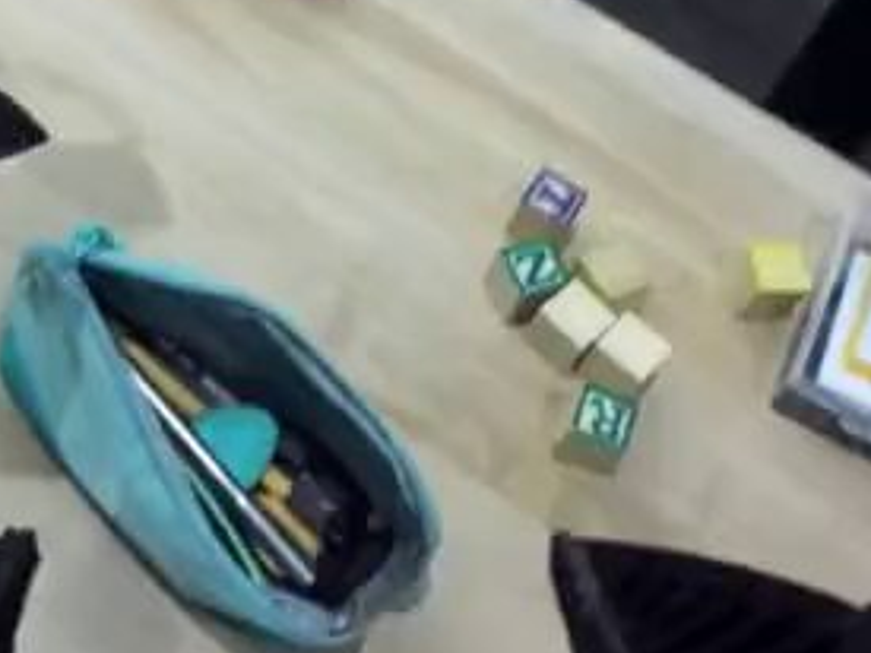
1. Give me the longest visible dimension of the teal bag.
about 0.217m
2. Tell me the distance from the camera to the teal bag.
about 0.515m
